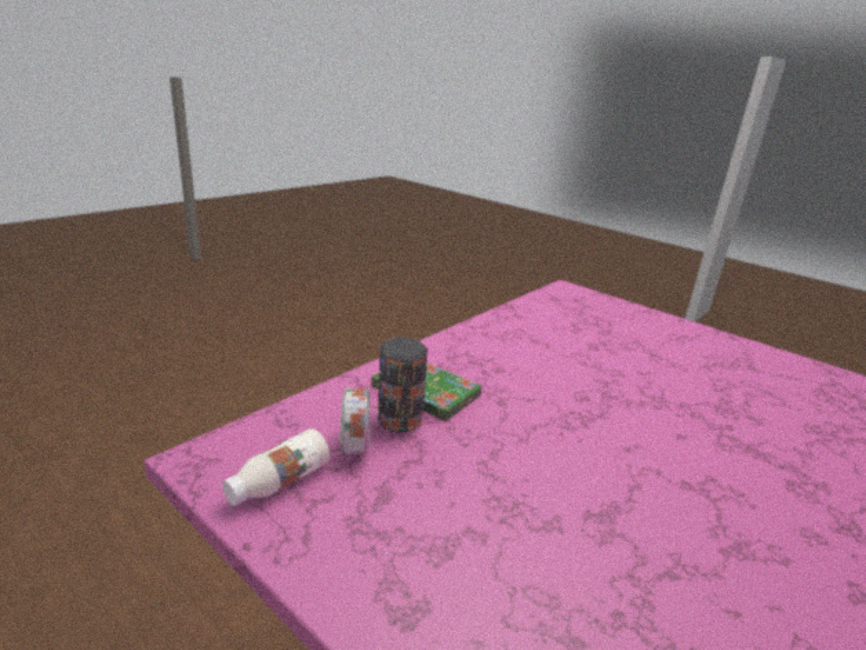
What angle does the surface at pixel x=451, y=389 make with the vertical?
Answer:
90 degrees
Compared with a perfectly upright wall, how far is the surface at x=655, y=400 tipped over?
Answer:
90 degrees
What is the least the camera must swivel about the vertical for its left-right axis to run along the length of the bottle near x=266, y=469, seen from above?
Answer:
49 degrees
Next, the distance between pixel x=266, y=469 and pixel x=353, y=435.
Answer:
11 centimeters
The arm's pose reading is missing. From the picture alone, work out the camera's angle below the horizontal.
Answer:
25 degrees
